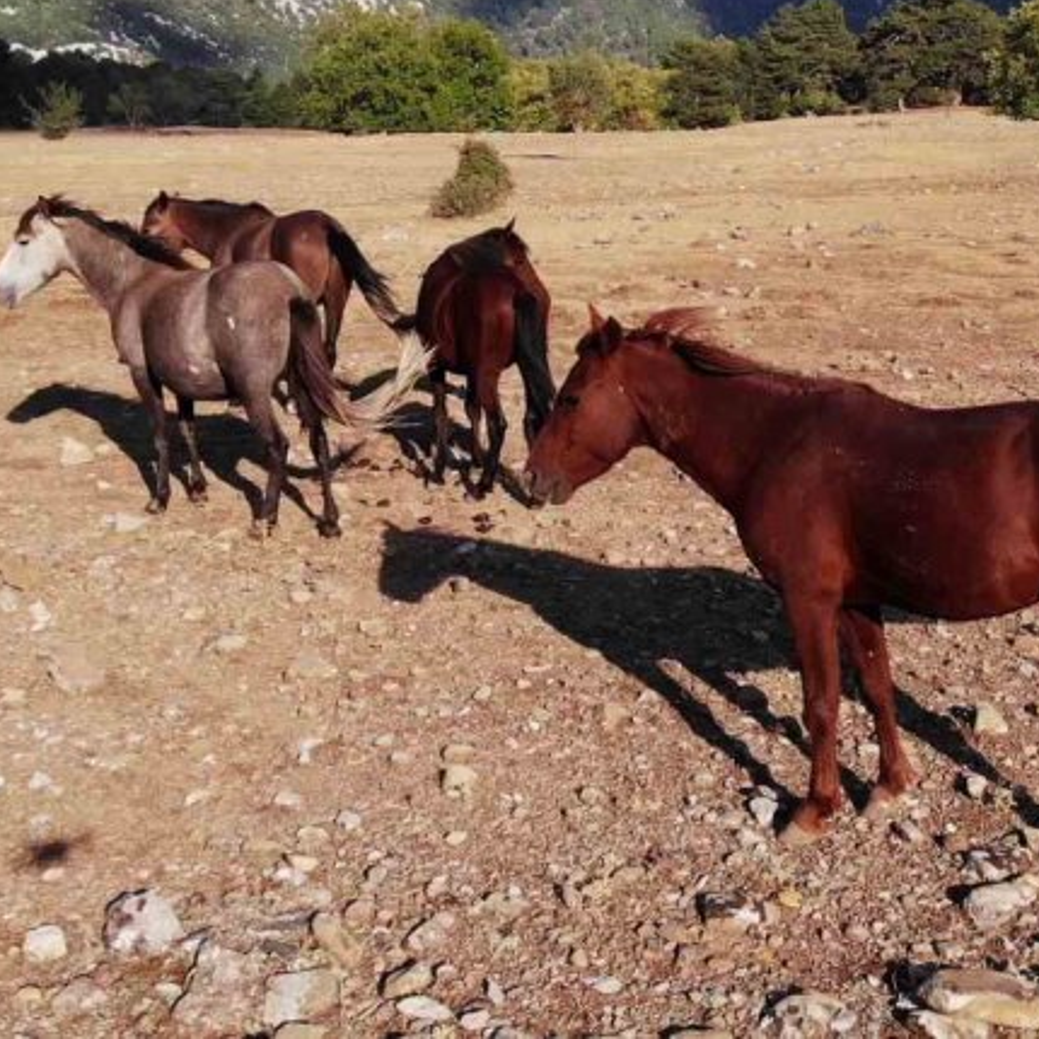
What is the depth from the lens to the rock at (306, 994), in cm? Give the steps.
Opposite edges: (263, 1002), (340, 990)
True size parallel to the image plane ≈ 27.1 cm
Apparent size = √((340 − 263)² + (1002 − 990)²) = 78 px
Focal length ≈ 1280 px
Depth = focal length × true size ÷ apparent size = 1280 × 27.1 ÷ 78 = 444.7 cm
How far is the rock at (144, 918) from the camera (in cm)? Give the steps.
Opposite edges: (102, 930), (186, 931)
True size parallel to the image plane ≈ 31.4 cm
Apparent size = √((186 − 102)² + (931 − 930)²) = 84 px
Depth = focal length × true size ÷ apparent size = 1280 × 31.4 ÷ 84 = 478.5 cm
